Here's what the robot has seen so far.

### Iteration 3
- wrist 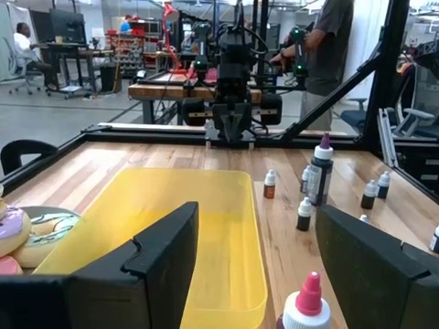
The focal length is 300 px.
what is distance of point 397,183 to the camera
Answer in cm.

54.1cm


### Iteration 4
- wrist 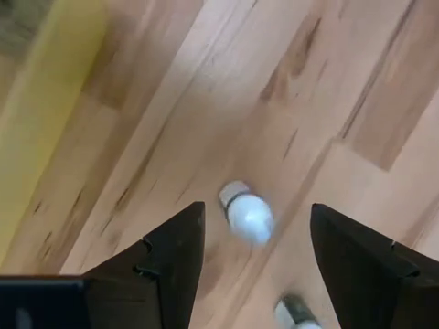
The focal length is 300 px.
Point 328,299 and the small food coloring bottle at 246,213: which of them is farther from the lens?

point 328,299


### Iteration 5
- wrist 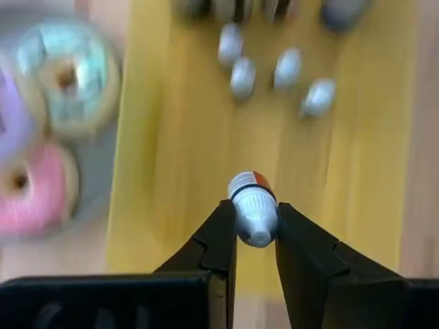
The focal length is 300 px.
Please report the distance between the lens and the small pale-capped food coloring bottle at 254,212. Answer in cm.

9.7cm

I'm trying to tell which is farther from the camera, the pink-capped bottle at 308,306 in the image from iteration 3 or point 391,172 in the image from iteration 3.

point 391,172 in the image from iteration 3

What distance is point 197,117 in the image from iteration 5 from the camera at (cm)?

25.4cm


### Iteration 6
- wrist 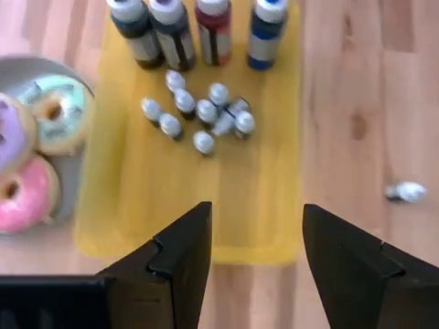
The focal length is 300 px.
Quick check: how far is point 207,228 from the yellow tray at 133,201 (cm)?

24.0cm

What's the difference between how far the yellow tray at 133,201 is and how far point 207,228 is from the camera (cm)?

22.3cm

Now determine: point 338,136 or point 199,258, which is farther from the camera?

point 338,136

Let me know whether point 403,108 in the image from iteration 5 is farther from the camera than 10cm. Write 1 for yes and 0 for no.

1

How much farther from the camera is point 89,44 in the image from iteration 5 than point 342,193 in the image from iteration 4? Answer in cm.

6.6cm

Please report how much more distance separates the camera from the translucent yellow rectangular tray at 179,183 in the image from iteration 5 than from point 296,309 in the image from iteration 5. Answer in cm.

17.4cm

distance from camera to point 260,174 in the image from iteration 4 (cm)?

15.5cm

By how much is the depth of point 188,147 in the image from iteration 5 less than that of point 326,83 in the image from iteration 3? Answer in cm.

152.3cm

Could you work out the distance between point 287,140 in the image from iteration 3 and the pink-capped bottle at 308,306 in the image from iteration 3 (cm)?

64.9cm

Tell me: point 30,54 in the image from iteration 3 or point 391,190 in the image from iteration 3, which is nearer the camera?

point 391,190 in the image from iteration 3

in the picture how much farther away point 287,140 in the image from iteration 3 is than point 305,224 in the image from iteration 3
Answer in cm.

39.2cm

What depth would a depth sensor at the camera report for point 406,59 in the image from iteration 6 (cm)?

33.8cm

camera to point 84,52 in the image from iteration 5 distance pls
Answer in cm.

22.8cm

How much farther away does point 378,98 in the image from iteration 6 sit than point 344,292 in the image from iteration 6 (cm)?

25.4cm

